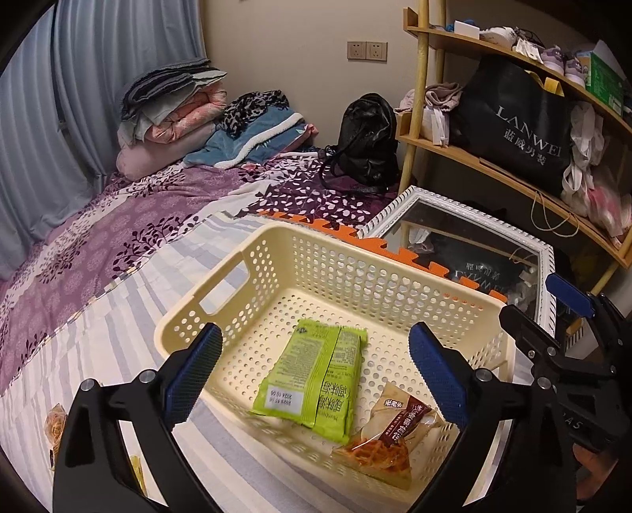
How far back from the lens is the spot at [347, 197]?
approx. 0.722 meters
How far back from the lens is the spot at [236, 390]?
approx. 0.237 meters
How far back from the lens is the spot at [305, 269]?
approx. 0.301 meters
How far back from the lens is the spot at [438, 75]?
approx. 0.532 meters
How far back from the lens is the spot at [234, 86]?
approx. 1.147 meters
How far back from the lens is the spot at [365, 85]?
approx. 0.771 meters
